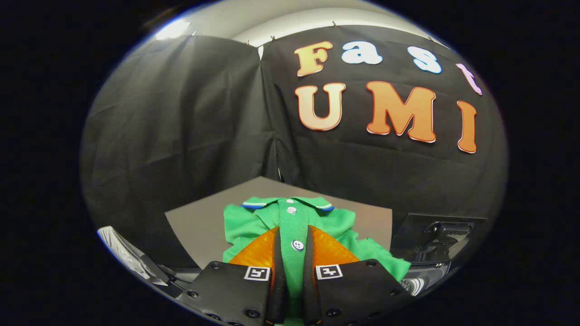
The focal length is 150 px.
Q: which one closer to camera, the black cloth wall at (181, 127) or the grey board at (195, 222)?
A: the grey board
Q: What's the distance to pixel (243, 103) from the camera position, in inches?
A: 33.9 inches
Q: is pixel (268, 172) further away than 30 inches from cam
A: yes
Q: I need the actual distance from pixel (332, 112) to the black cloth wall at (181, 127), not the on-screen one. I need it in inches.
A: 33.7 inches
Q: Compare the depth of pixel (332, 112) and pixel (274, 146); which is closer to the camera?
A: pixel (332, 112)
